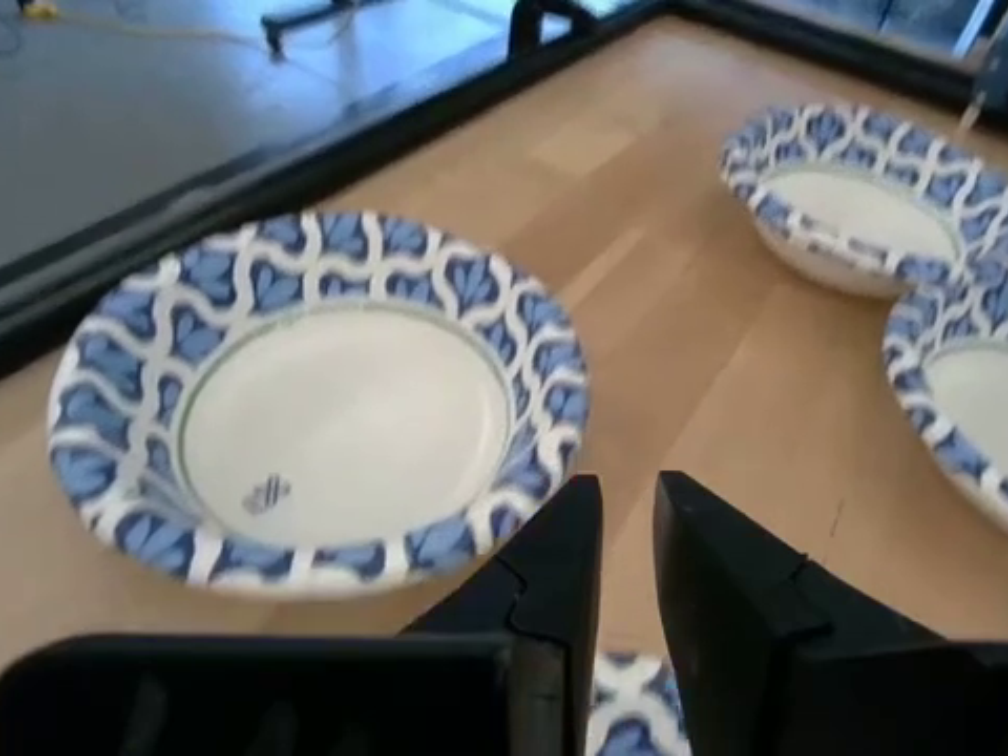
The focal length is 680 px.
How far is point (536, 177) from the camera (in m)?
0.435
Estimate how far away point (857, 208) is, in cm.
44.8
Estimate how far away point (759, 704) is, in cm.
6.3
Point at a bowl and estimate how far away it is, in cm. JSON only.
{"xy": [320, 397], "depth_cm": 28.4}
